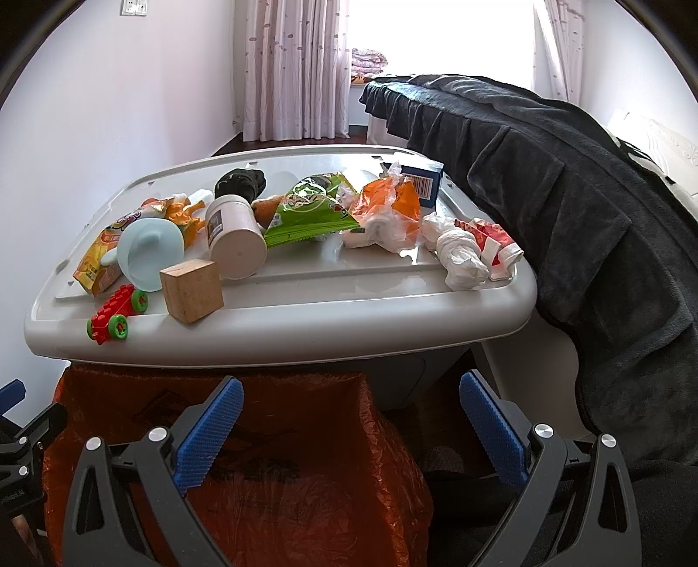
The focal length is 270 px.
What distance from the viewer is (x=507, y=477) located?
60 mm

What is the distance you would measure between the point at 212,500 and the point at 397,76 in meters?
1.475

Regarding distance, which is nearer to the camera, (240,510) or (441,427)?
(240,510)

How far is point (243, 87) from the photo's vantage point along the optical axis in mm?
1409

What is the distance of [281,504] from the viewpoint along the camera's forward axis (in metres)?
0.340

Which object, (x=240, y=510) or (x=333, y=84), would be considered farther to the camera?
(x=333, y=84)

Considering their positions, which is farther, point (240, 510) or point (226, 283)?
point (240, 510)

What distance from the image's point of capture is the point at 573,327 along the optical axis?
0.221 metres

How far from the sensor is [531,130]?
248 millimetres

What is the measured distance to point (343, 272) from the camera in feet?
0.739

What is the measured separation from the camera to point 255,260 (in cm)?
21.0

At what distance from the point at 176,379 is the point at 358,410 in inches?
6.50

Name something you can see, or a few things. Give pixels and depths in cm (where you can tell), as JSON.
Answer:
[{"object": "orange-and-white crumpled bag", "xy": [384, 218], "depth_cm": 22.2}, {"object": "white jar", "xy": [234, 244], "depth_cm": 19.1}, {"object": "green snack wrapper", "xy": [306, 214], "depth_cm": 22.1}, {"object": "red wrapper", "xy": [490, 251], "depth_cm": 22.0}, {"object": "blue box", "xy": [421, 181], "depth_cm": 30.1}, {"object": "dark blanket", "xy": [589, 218]}]

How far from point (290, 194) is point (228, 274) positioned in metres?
0.094

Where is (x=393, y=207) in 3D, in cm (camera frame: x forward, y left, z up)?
(22.6, -3.8, 8.4)

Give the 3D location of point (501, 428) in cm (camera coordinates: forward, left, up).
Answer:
(7.1, -4.9, -4.1)

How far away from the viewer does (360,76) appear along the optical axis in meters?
1.532

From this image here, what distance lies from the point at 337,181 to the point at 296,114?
188.9 cm
